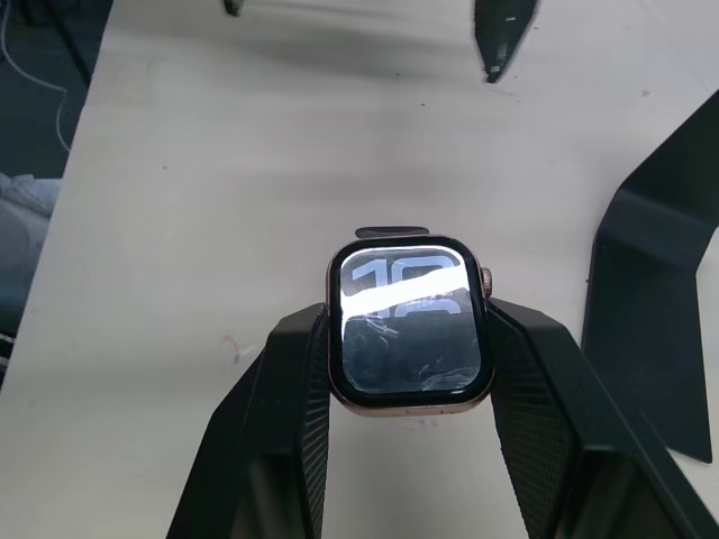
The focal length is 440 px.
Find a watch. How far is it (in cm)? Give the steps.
Pixel: (408, 291)
Edges: (330, 323), (486, 318)
Size in the image = √((486 − 330)² + (323 − 318)²) = 156 px
Real size ≈ 3.2 cm
Distance from the camera = focal length × real size ÷ size in the image = 440 × 3.2 ÷ 156 = 9.0 cm
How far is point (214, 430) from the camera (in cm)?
6.2
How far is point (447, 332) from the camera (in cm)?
9.0
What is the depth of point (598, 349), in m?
0.18
